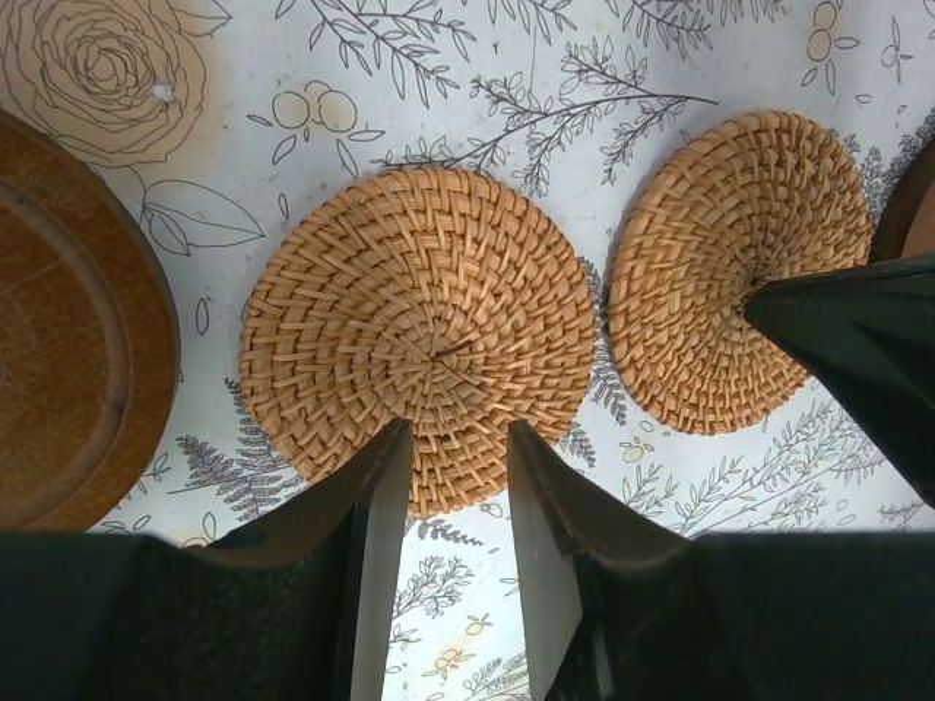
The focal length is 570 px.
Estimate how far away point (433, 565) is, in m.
0.18
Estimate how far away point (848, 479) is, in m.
0.25
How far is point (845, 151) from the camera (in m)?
0.19
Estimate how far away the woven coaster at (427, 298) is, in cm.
15.3
